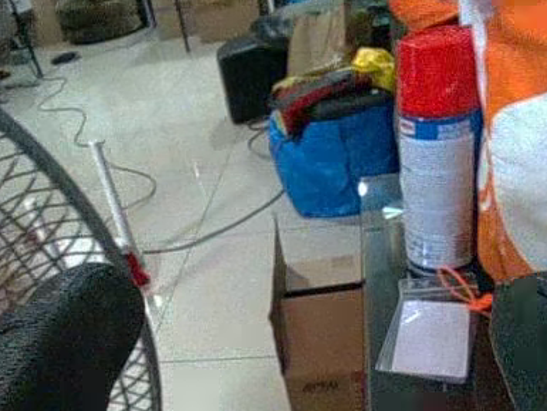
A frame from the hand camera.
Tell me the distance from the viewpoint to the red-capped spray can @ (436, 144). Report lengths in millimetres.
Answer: around 461 mm
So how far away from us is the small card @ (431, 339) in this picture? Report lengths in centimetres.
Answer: around 44.4 cm
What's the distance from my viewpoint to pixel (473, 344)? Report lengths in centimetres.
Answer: around 43.4 cm
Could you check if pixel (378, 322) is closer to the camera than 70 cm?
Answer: yes
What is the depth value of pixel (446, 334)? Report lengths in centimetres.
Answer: around 44.4 cm
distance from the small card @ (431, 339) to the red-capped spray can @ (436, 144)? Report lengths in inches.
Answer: around 6.0 in
